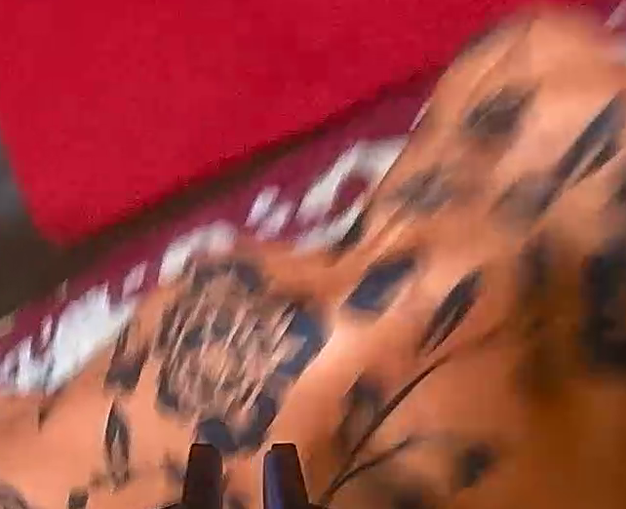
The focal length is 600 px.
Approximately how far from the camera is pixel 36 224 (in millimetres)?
410

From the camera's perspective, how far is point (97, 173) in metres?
0.367

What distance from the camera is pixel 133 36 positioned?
329 mm

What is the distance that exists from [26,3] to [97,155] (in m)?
0.120

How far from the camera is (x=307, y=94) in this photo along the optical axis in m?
0.304

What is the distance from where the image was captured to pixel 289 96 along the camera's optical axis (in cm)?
30.8

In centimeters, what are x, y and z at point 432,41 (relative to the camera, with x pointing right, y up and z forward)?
(6.0, 10.3, 27.4)

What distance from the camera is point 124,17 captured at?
32.6 cm

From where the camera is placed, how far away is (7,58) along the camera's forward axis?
36.7 centimetres

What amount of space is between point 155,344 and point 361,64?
17.4 cm

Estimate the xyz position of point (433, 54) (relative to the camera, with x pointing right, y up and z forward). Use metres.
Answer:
(0.060, 0.097, 0.276)

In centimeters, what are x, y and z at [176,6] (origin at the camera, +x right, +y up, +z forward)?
(-7.3, 14.2, 31.3)

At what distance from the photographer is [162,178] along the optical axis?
350 mm

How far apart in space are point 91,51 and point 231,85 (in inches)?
3.99

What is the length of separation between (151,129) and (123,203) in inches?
2.15

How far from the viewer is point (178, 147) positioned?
34.0 cm

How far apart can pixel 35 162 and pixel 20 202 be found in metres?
0.048
